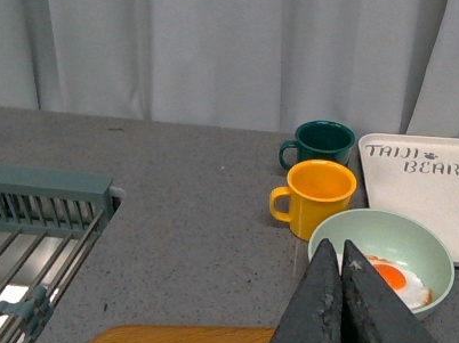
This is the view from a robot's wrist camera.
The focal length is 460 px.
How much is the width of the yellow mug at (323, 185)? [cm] Looks like 9.0 cm.
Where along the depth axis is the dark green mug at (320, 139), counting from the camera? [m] Looks like 0.611 m.
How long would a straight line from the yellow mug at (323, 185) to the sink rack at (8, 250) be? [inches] The distance is about 15.4 in.
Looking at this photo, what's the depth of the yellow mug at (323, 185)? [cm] 53.5 cm.
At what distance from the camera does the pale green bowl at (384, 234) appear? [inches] Estimated at 18.9 in.
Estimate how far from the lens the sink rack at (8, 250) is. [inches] I'd say 21.8 in.
